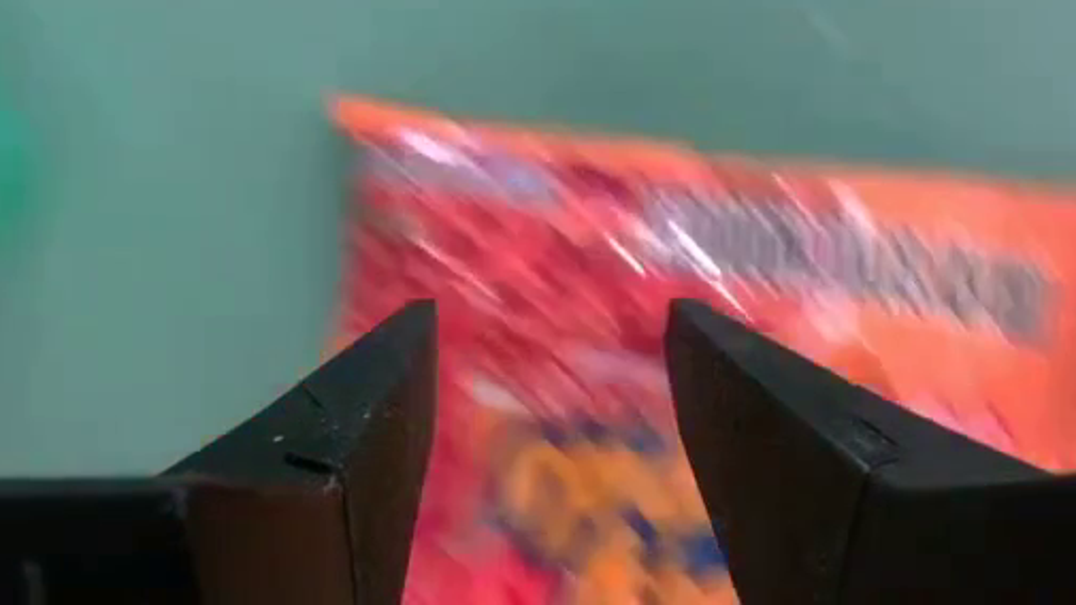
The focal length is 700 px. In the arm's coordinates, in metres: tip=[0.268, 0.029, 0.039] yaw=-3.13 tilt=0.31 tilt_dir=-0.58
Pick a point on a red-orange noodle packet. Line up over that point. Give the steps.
Red-orange noodle packet: pixel (742, 295)
Going straight down, the gripper lands at: (585, 320)
Error right in the image ≈ 0.026 m
Error up in the image ≈ 0.006 m
Image right, in the arm's axes = (cos(yaw), sin(yaw)) = (cos(-3.13), sin(-3.13)) = (-1.000, -0.012)
Image up, in the arm's axes = (-sin(yaw), cos(yaw)) = (0.012, -1.000)
Move = error right × image right + error up × image up = 0.026 × (-1.000, -0.012) + 0.006 × (0.012, -1.000) = (-0.026, -0.006) m
Target = tip + move = (0.268, 0.029) + (-0.026, -0.006) = (0.242, 0.023) m
Length of the move = √((-0.026)² + (-0.006)²) = 0.027 m
Lined up before moving (within 0.02 m)? 0.027 ≥ 0.02, so no
